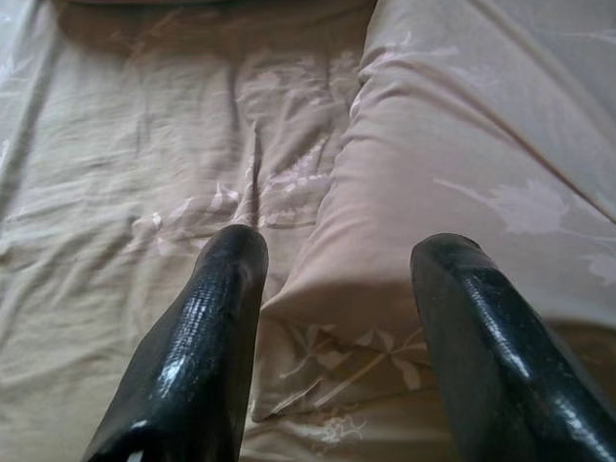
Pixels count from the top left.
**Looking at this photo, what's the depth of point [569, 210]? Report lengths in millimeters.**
302 mm

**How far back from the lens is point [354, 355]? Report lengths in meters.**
0.356 m

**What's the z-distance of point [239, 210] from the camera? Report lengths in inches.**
17.7 in

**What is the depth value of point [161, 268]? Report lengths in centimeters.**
41.6 cm

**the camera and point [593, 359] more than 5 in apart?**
Yes

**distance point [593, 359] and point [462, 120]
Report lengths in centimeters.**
22.1 cm

